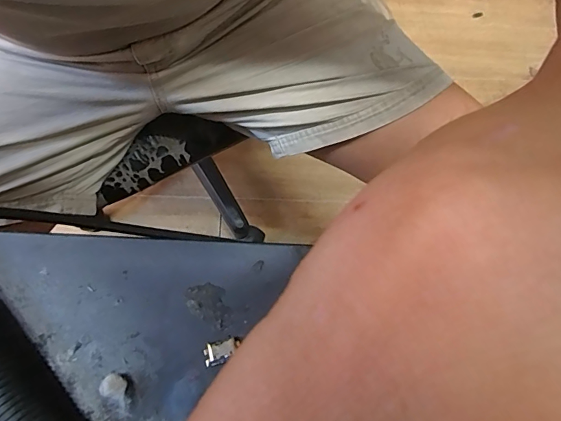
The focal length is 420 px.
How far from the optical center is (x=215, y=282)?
138mm

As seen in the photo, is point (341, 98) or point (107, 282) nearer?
point (107, 282)

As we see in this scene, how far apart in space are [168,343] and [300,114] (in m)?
0.341

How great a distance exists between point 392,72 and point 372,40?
0.125 ft

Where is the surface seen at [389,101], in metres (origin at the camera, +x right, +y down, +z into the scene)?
(0.109, -0.109, 0.416)

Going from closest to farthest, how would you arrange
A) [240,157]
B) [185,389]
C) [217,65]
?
1. [185,389]
2. [217,65]
3. [240,157]

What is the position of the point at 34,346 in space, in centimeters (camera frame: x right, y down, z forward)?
(-7.6, 4.2, 12.9)

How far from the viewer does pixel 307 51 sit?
0.416 metres

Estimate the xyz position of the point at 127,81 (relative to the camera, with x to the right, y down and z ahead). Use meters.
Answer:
(-0.150, -0.127, 0.409)

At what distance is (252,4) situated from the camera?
0.405 m

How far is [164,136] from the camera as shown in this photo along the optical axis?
524mm

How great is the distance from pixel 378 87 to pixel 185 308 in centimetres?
34.4

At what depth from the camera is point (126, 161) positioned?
0.516 metres

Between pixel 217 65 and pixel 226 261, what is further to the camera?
pixel 217 65

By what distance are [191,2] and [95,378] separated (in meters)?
0.312

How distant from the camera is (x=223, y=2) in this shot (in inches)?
14.98

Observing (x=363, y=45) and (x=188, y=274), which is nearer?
(x=188, y=274)

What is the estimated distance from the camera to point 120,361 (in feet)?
0.421

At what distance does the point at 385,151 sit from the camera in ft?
1.440

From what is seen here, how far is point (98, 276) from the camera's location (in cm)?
13.7

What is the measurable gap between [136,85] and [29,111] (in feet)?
0.331

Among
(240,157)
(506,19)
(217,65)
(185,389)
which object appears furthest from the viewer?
(506,19)

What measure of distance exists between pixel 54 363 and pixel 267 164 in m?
0.935
